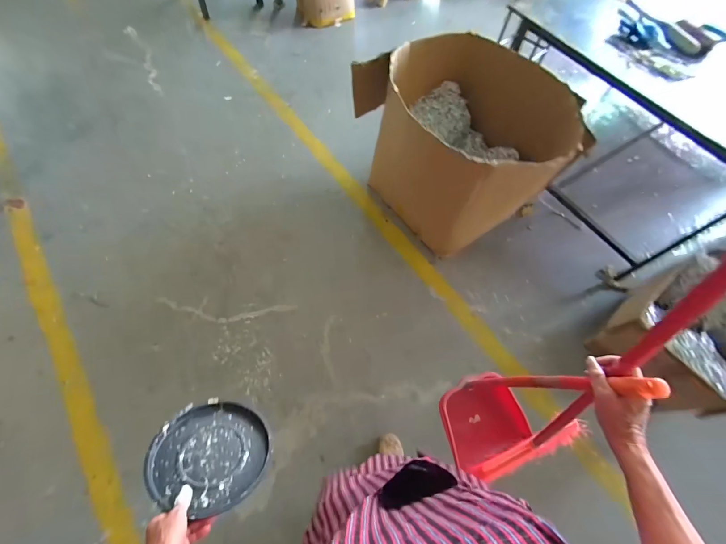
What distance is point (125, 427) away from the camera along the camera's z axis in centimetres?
124.9

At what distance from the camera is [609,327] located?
1.210 meters

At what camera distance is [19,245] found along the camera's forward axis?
5.049 feet

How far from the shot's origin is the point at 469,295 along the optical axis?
5.134ft

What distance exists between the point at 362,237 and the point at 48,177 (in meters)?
1.659

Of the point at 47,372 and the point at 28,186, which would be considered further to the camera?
the point at 28,186

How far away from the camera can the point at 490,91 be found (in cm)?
158.0

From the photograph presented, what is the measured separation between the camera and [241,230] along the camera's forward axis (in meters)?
1.653

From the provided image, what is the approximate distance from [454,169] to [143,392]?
5.011 ft

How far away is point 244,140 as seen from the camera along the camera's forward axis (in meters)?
2.001

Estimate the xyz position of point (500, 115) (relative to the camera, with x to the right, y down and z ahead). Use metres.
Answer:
(0.688, -0.779, 1.604)

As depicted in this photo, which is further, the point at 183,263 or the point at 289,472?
the point at 183,263

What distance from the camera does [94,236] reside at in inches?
61.62

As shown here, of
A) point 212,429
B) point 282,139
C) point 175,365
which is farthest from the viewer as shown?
point 282,139

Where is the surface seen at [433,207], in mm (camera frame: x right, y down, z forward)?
(321, -294, 1465)

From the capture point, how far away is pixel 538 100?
4.637 feet

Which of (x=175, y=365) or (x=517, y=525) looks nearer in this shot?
(x=517, y=525)

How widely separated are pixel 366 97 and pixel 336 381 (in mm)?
1293

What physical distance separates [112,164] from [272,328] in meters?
1.379

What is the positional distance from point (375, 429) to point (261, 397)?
1.563 ft

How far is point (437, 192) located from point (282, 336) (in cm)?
91.7

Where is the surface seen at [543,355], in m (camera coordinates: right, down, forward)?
(0.793, 0.368, 1.411)

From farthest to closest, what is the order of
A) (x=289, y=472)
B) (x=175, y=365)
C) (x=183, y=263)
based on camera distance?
(x=183, y=263)
(x=175, y=365)
(x=289, y=472)
